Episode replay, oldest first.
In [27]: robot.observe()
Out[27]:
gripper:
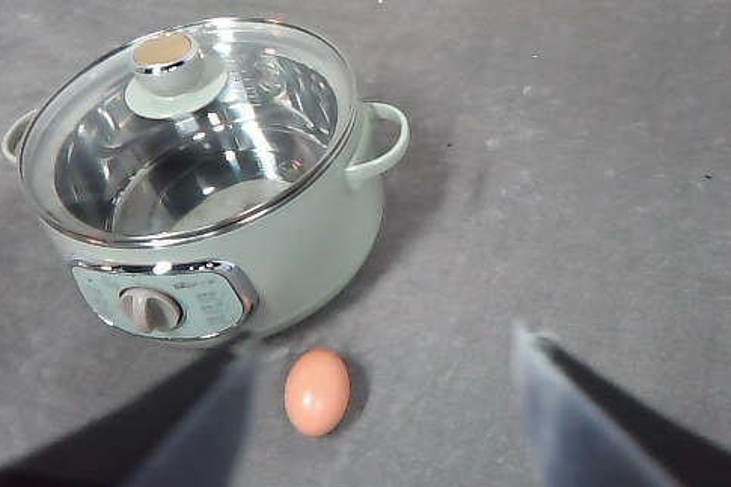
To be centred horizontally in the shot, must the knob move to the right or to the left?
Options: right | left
right
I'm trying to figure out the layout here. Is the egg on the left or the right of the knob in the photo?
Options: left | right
right
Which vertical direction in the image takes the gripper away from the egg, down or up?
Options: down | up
up
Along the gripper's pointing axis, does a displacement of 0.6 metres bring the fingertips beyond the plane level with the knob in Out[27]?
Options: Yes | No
Yes
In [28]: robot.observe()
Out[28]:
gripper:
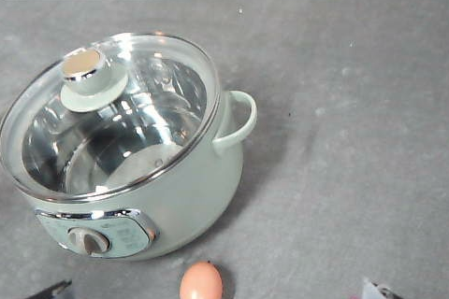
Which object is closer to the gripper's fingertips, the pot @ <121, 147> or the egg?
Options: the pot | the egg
the egg
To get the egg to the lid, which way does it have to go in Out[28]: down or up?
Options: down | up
up
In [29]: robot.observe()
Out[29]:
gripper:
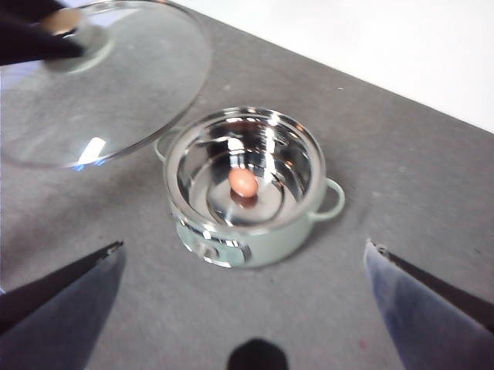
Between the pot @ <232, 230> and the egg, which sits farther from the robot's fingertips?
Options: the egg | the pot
the egg
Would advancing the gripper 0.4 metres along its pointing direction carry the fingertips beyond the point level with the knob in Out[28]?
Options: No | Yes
Yes
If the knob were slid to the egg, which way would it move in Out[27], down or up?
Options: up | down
down
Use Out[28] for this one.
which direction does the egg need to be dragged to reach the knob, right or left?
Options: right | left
left
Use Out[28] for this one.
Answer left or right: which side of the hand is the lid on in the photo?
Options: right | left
left
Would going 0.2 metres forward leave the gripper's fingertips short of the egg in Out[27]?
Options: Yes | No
Yes
